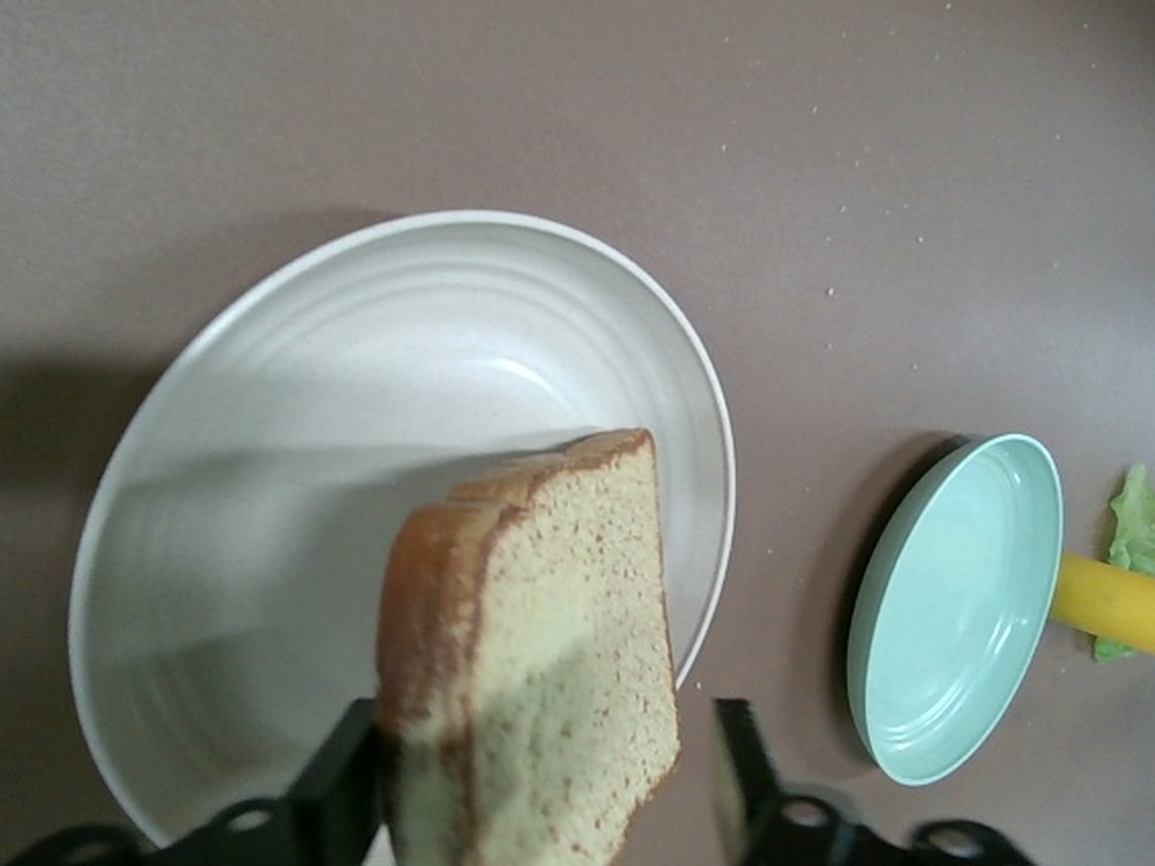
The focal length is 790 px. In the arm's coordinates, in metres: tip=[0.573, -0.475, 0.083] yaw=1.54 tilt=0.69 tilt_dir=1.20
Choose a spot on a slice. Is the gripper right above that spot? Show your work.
Slice: pixel (536, 681)
Going straight down, the gripper lands at: (552, 733)
Offset right in the picture ≈ -0.006 m
Offset up in the picture ≈ 0.017 m
Picture right, in the arm's axes = (cos(yaw), sin(yaw)) = (cos(1.54), sin(1.54)) = (0.031, 1.000)
Picture up, in the arm's axes = (-sin(yaw), cos(yaw)) = (-1.000, 0.031)
Move = offset right × picture right + offset up × picture up = -0.006 × (0.031, 1.000) + 0.017 × (-1.000, 0.031) = (-0.017, -0.005) m
Target = tip + move = (0.573, -0.475) + (-0.017, -0.005) = (0.556, -0.480) m
Length of the move = √((-0.017)² + (-0.005)²) = 0.018 m
Lined up (within 0.02 m)? 0.018 < 0.02, so yes
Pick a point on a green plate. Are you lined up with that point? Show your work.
Green plate: pixel (956, 612)
Going straight down, the gripper lands at: (552, 733)
Offset right in the picture ≈ 0.355 m
Offset up in the picture ≈ -0.141 m, after correcting for the viewing angle (in raw pixels, the point is above the landing spot)
Picture right, in the arm's axes = (cos(yaw), sin(yaw)) = (cos(1.54), sin(1.54)) = (0.031, 1.000)
Picture up, in the arm's axes = (-sin(yaw), cos(yaw)) = (-1.000, 0.031)
Move = offset right × picture right + offset up × picture up = 0.355 × (0.031, 1.000) + (-0.141) × (-1.000, 0.031) = (0.152, 0.351) m
Target = tip + move = (0.573, -0.475) + (0.152, 0.351) = (0.725, -0.124) m
Length of the move = √(0.152² + 0.351²) = 0.382 m
Lined up (within 0.02 m)? 0.382 ≥ 0.02, so no
